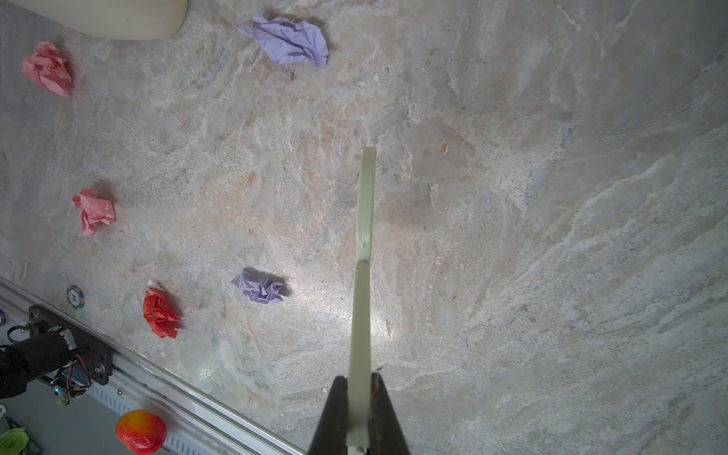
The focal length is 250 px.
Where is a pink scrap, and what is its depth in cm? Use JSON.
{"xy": [97, 212], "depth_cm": 37.2}
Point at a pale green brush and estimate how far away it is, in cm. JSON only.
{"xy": [360, 357], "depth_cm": 8.8}
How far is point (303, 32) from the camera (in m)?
0.26
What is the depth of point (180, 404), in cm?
41.2
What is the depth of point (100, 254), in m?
0.41
